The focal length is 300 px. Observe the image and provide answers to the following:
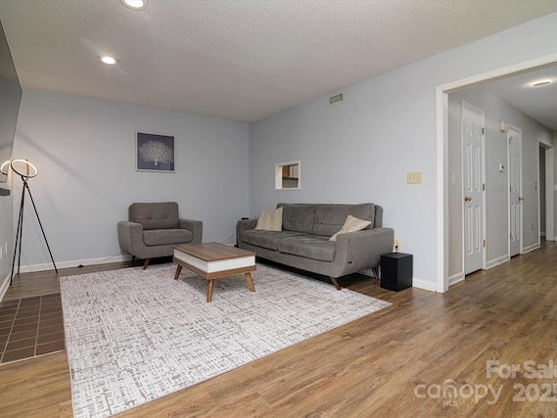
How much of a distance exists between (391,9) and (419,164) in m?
1.56

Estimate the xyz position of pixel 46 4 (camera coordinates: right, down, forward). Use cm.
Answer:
(-175, -154, 223)

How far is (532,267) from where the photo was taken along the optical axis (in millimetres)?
4064

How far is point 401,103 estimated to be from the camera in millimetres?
3413

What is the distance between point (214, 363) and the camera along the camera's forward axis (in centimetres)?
172

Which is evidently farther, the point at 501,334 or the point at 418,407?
the point at 501,334

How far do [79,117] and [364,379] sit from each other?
4859 mm

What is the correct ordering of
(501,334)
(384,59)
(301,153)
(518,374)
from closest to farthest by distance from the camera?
(518,374) < (501,334) < (384,59) < (301,153)

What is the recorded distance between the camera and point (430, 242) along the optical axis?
318cm

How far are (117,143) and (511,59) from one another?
494cm

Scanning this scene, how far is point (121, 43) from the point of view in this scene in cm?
279

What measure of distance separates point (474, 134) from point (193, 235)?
4008 mm

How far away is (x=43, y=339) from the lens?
6.67 feet

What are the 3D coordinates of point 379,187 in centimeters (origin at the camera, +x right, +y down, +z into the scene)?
(123, -26, 369)

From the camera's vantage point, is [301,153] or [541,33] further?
[301,153]

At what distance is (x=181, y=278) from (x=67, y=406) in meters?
2.20

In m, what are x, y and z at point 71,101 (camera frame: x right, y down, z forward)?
(-2.96, -1.54, 4.24)

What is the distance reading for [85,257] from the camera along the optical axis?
14.3 feet

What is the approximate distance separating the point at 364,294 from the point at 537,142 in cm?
533

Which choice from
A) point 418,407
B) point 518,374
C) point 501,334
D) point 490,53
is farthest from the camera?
point 490,53

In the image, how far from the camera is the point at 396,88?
346 cm

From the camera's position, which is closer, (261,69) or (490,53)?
(490,53)

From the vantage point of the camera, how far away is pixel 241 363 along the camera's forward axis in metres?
1.72
